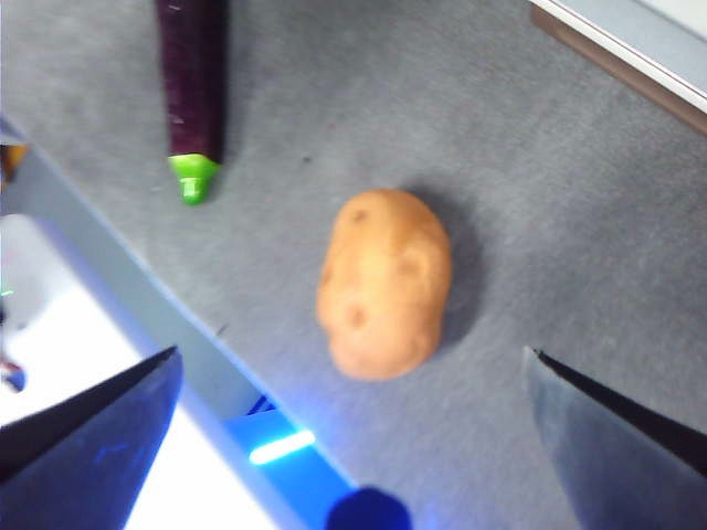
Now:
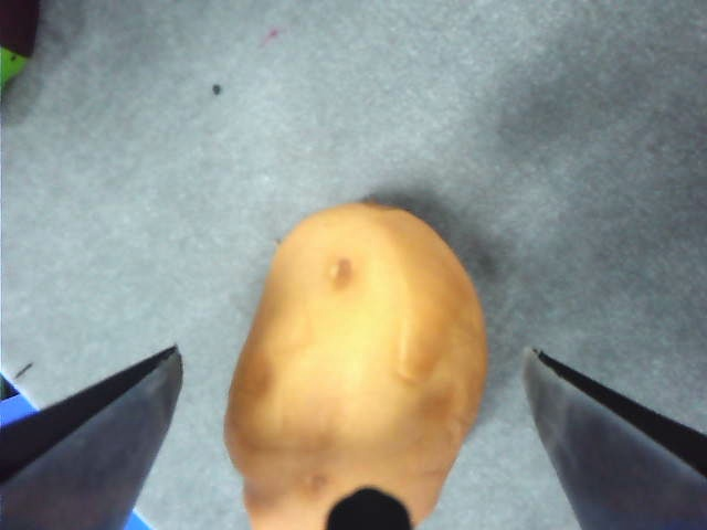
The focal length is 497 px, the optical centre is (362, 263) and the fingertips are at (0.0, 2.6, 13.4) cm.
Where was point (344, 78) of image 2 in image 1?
[368, 138]
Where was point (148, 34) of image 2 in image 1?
[273, 141]
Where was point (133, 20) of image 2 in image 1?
[265, 136]
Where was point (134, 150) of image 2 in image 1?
[270, 199]
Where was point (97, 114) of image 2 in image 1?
[252, 185]
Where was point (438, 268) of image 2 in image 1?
[408, 207]
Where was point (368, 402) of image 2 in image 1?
[373, 268]
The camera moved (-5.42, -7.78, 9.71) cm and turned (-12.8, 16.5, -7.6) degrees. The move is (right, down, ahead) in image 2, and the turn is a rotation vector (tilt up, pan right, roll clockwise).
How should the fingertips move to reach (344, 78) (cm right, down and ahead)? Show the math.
In image 1: (368, 138)
Lens distortion: small
With the camera's turn undone = (368, 138) rotated by (12.8, -16.5, 7.6) degrees = (242, -5)
Parallax in x = 242 - 344 = -102 px
Pixels from centre = 242 - 362 = -120 px
Depth = (focal length * move right - pixels from centre * move ahead) / parallax = (497 * (-5.42) - (-120) * 9.71) / (-102) = (-2693.74 - (-1165.2)) / (-102) = -1528.54 / (-102) = 15.0 cm
Right of the camera = (x - centre x) * depth / focal length = (344 - 362) * 15.0 / 497 = -0.5 cm
Down from the camera = (y - centre y) * depth / focal length = (78 - 263) * 15.0 / 497 = -5.6 cm
From the fingertips = (right, down, depth) - fingertips = (-0.5, -5.6, 15.0) - (0.0, 2.6, 13.4) = (-0.5, -8.2, 1.6) cm
Would closing now pinch that exact spot? no
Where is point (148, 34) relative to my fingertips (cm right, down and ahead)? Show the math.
In image 1: (273, 141)
Lens distortion: small
With the camera's turn undone = (273, 141) rotated by (12.8, -16.5, 7.6) degrees = (125, -30)
Parallax in y = -30 - 34 = -64 px
Pixels from centre = -30 - 263 = -293 px
Depth = (focal length * move down - pixels from centre * move ahead) / parallax = (497 * (-7.78) - (-293) * 9.71) / (-64) = (-3866.66 - (-2845.03)) / (-64) = -1021.63 / (-64) = 16.0 cm
Right of the camera = (x - centre x) * depth / focal length = (148 - 362) * 16.0 / 497 = -6.9 cm
Down from the camera = (y - centre y) * depth / focal length = (34 - 263) * 16.0 / 497 = -7.4 cm
From the fingertips = (right, down, depth) - fingertips = (-6.9, -7.4, 16.0) - (0.0, 2.6, 13.4) = (-6.9, -10.0, 2.6) cm
Would closing now pinch that exact spot? no
